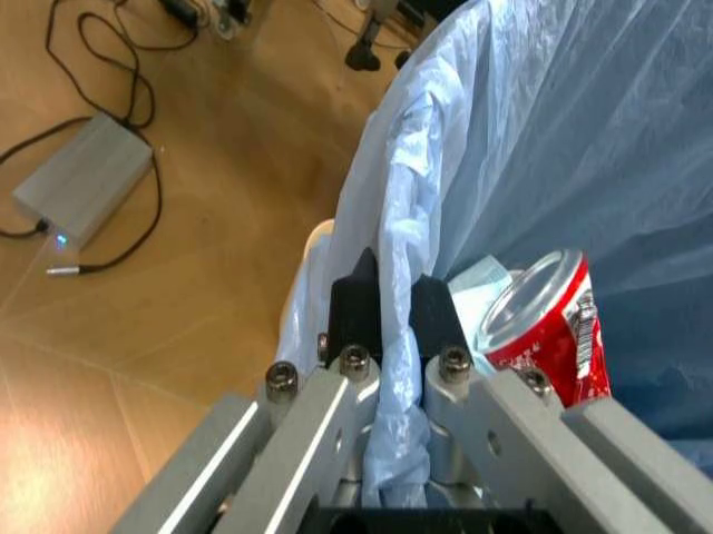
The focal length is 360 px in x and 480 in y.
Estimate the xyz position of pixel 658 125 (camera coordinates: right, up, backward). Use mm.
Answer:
(137, 49, -163)

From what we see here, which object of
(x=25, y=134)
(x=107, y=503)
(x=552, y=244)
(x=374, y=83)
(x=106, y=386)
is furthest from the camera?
(x=374, y=83)

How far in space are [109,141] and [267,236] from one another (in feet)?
1.33

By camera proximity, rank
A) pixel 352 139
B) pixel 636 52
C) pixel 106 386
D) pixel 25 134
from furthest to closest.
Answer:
pixel 352 139
pixel 25 134
pixel 106 386
pixel 636 52

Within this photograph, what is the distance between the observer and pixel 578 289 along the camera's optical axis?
16.7 cm

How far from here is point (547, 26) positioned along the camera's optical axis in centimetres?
14.9

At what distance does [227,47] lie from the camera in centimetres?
123.8

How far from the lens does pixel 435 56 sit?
0.427 ft

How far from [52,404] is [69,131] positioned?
49.6cm

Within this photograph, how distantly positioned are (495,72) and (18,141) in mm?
1038

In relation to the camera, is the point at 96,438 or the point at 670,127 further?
the point at 96,438

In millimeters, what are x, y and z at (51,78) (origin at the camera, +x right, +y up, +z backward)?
(-750, 356, -888)

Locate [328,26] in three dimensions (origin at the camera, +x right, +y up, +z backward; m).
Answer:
(-0.120, 0.819, -1.613)

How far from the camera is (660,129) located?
0.16 metres

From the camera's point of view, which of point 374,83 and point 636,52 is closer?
point 636,52

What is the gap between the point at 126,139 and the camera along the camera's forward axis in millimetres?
871

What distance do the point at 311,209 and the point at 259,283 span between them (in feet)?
0.91

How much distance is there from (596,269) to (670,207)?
0.04 m

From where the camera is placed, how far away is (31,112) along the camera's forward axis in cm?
83.1

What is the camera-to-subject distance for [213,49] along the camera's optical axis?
1.20 m

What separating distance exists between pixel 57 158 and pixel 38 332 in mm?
289

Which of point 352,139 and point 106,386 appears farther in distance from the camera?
point 352,139

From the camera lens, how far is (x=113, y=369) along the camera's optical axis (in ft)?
2.34
